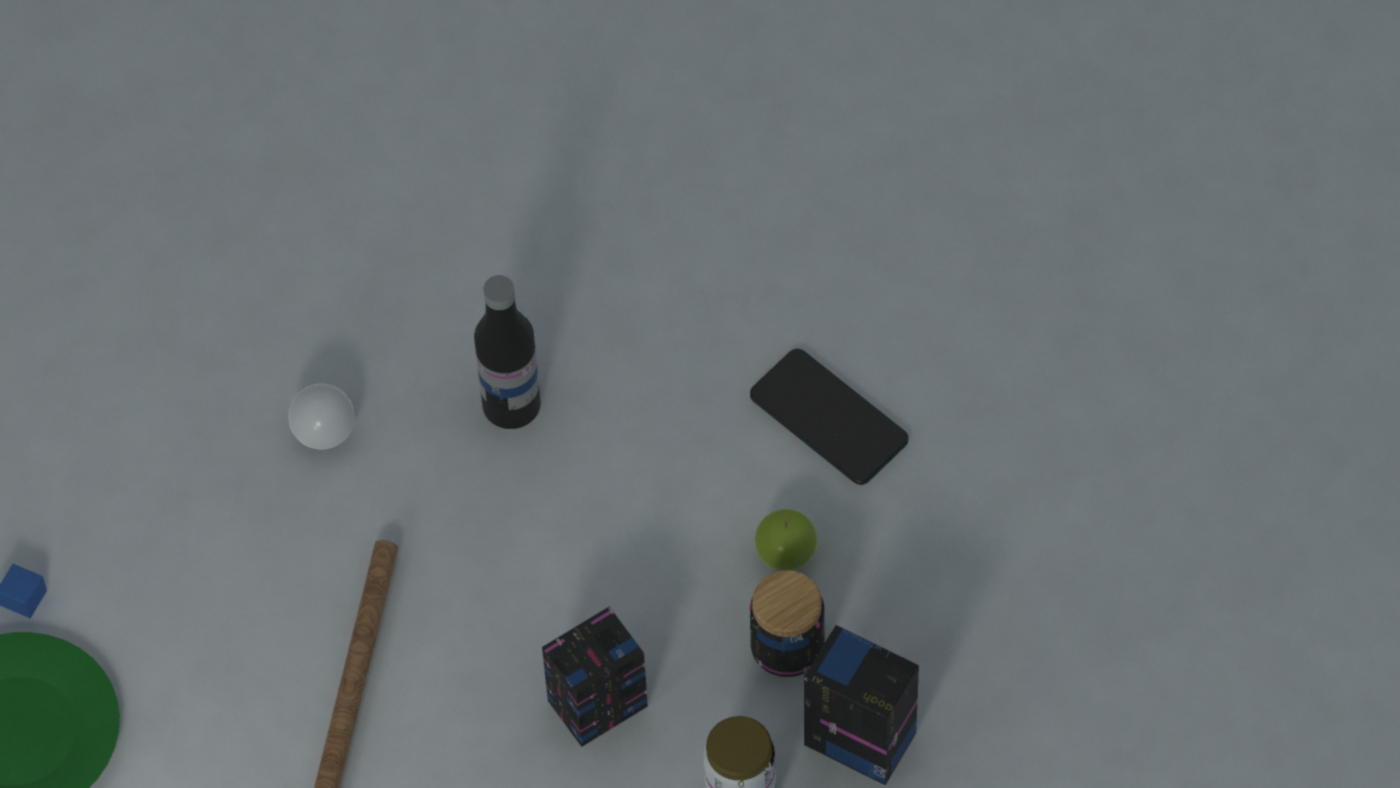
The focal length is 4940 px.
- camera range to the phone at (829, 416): 5.01 m
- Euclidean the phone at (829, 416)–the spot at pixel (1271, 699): 0.54 m
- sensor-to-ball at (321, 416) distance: 4.96 m
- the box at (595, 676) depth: 4.75 m
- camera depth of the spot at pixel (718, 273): 5.11 m
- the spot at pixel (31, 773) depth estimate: 4.84 m
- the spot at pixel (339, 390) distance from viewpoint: 4.99 m
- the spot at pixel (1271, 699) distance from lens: 4.86 m
